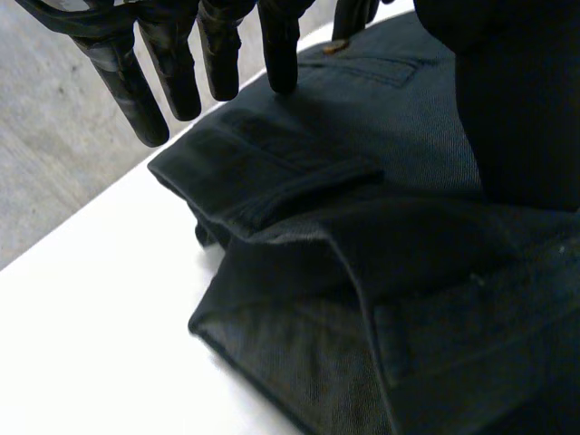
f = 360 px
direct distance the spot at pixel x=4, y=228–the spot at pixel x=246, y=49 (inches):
21
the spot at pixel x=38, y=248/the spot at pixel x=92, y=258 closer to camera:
spot at pixel x=92, y=258
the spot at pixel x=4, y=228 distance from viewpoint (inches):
20
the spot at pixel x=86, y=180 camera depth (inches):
22
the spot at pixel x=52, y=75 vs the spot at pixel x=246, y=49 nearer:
spot at pixel x=52, y=75
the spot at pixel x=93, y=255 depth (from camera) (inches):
14
